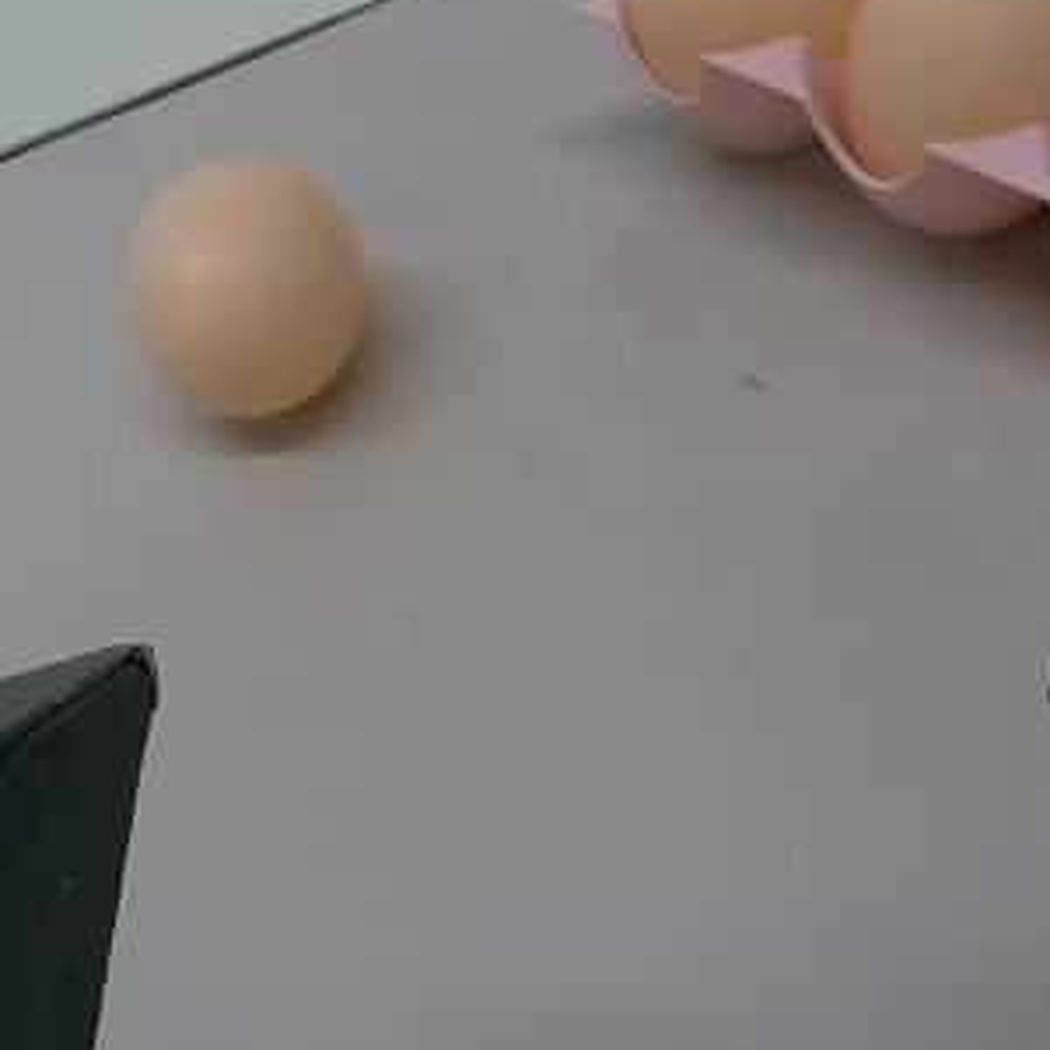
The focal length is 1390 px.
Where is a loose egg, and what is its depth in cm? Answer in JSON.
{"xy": [246, 288], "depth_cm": 20.6}
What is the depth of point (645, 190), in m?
0.25
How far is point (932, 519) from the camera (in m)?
0.19
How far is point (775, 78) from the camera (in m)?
0.21
